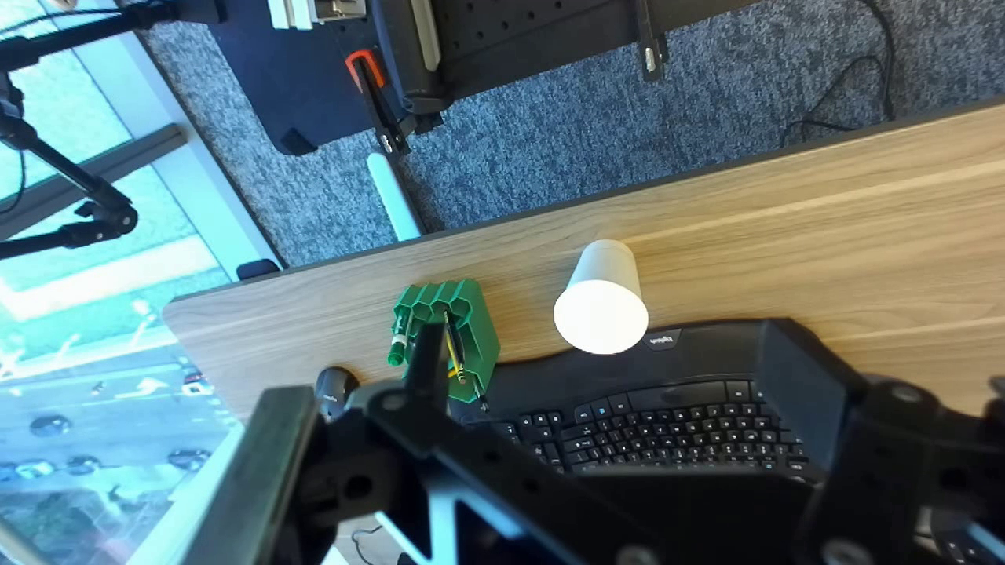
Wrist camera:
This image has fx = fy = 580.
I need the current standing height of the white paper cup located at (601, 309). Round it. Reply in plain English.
Its top is 0.11 m up.
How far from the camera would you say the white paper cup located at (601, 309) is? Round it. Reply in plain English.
Its depth is about 0.55 m.
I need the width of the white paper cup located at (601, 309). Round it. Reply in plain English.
Around 0.08 m across.
